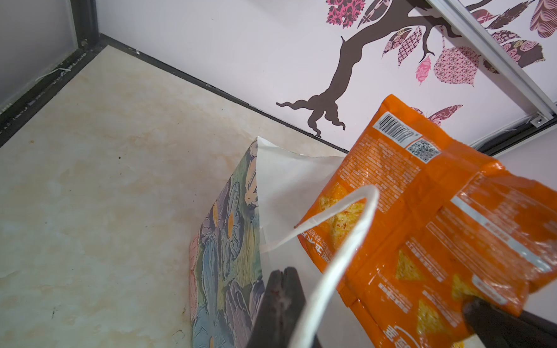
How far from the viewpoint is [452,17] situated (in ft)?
1.396

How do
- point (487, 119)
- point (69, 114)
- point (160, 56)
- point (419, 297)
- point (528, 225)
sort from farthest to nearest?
point (487, 119) > point (160, 56) > point (69, 114) > point (419, 297) > point (528, 225)

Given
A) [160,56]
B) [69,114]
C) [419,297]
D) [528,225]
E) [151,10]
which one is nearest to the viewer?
[528,225]

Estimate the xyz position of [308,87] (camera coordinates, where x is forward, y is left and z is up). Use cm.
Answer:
(59.4, -8.7, 23.2)

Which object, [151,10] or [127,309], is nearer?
[127,309]

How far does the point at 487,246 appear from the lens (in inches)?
4.77

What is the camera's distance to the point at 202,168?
43.0 cm

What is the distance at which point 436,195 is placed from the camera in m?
0.137

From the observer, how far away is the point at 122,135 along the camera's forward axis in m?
0.382

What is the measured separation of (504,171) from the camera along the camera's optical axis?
0.423 ft

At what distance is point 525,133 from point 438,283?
0.909 m

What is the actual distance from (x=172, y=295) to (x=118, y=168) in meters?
0.210

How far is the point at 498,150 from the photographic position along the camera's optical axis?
0.726 meters

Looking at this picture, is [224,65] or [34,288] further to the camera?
[224,65]

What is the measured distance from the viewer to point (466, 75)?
0.569 metres

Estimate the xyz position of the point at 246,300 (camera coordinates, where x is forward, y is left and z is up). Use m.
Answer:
(0.138, 0.020, -0.074)

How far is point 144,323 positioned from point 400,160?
0.351 m

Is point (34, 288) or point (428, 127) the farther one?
point (34, 288)

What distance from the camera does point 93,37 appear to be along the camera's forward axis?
0.458m

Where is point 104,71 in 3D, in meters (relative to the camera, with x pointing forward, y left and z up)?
(0.422, 0.353, 0.196)

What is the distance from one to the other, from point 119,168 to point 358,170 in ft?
1.234

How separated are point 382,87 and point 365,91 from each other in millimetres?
47

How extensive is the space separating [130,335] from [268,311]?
1.014ft
